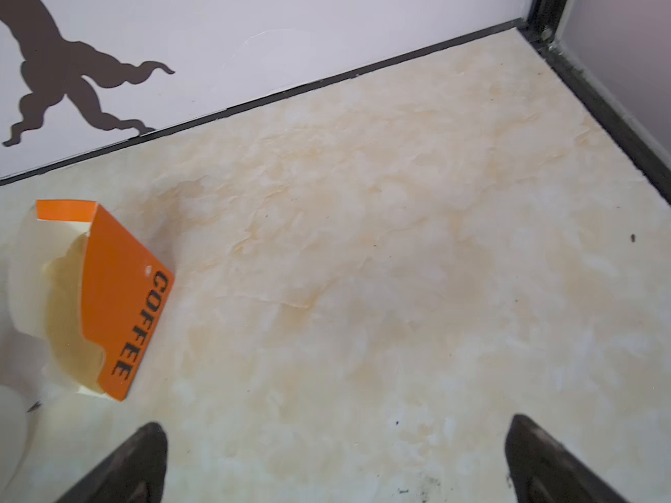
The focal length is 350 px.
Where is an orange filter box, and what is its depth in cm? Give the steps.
Position in the image: (87, 282)
Opposite edges: (54, 357), (113, 217)
Apparent span = √((113 − 54)² + (357 − 217)²) = 152 px
Actual span ≈ 11.0 cm
Distance from the camera = focal length × actual span ÷ apparent span = 350 × 11.0 ÷ 152 = 25.3 cm
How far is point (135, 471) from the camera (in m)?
0.081
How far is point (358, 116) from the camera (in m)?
0.406
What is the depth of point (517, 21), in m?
0.467
